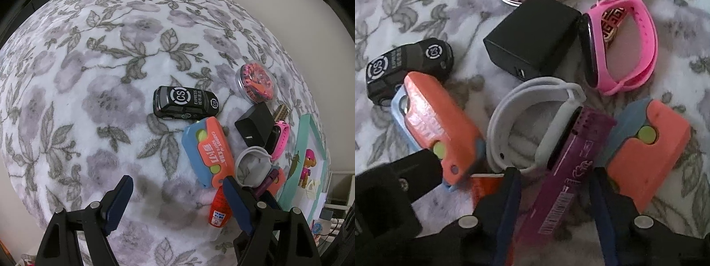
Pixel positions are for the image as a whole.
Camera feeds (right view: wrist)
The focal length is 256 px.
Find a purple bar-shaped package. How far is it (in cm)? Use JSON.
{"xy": [567, 171], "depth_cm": 11.5}
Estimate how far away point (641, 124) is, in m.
0.13
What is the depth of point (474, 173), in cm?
13.4
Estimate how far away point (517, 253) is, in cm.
13.1
